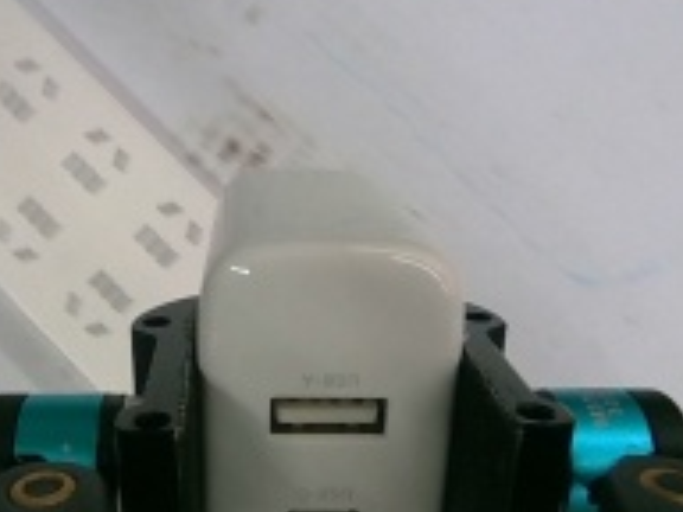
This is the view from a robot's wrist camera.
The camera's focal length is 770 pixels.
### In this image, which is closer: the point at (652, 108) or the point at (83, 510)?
the point at (83, 510)

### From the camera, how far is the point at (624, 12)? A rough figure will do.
36 centimeters

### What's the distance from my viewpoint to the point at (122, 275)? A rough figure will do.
29 centimeters

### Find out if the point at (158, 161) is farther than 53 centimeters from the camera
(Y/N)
N

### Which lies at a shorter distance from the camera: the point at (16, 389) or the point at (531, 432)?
the point at (531, 432)

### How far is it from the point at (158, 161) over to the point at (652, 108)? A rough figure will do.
21 centimeters

